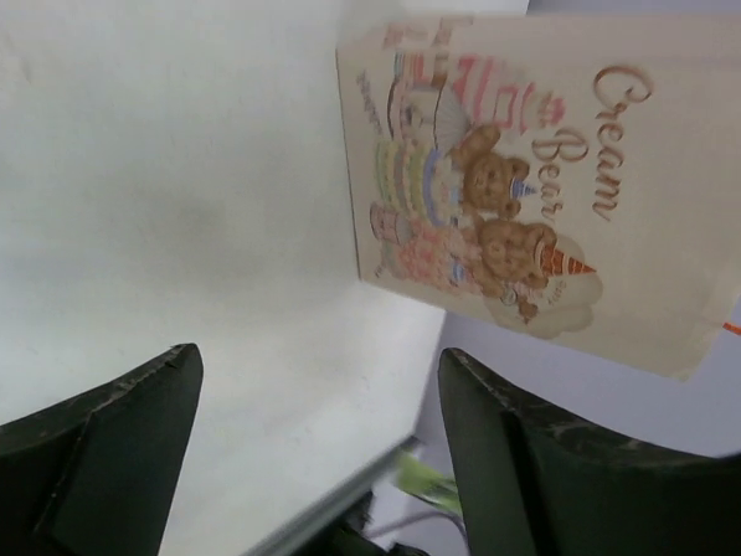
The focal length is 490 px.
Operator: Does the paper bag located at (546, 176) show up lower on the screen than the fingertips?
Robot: No.
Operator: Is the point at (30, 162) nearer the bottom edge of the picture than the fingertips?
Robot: No.
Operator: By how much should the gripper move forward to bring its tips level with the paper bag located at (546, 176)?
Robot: Roughly 17.2 centimeters ahead of the tips.
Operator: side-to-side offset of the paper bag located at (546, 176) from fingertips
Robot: Roughly 13.7 centimeters right for the paper bag located at (546, 176).
